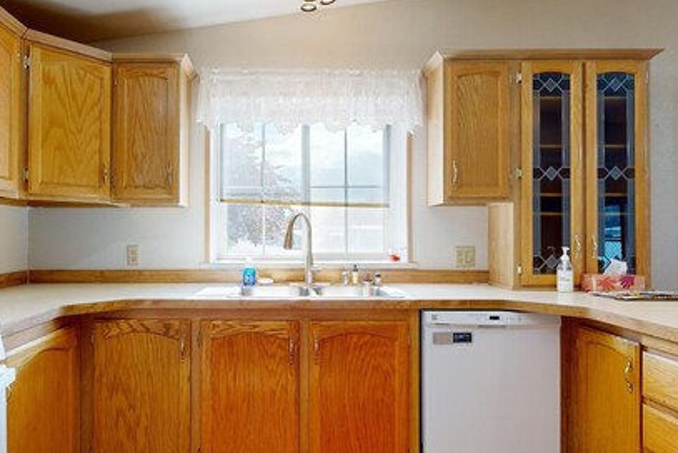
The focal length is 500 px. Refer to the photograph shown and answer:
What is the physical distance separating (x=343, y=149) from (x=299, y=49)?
0.63 meters

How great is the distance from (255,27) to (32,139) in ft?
4.50

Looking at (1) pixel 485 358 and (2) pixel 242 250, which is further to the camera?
(2) pixel 242 250

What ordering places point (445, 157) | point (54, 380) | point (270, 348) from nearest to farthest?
point (54, 380), point (270, 348), point (445, 157)

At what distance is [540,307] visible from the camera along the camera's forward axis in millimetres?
2190

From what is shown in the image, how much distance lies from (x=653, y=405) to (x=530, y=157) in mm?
1241

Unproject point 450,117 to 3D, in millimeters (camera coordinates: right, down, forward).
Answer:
(541, -546, 2580)

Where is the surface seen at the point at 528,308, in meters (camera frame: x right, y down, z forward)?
(0.79, 0.35, 2.23)

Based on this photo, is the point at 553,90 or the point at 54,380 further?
the point at 553,90

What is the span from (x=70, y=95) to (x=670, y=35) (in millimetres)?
3274

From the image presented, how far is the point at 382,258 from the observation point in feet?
9.66

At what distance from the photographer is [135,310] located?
210cm

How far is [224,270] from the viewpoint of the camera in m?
2.74

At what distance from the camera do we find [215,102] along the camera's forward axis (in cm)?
270

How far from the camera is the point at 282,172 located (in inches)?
115

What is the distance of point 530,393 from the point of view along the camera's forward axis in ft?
7.45

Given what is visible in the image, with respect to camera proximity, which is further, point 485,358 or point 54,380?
point 485,358

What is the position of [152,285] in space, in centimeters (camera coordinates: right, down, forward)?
(-103, 33, 262)

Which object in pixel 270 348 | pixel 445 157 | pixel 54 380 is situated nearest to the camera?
pixel 54 380

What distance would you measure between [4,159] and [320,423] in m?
1.76

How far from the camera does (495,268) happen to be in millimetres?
2840

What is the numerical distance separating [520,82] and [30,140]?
92.6 inches

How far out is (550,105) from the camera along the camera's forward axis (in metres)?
2.64
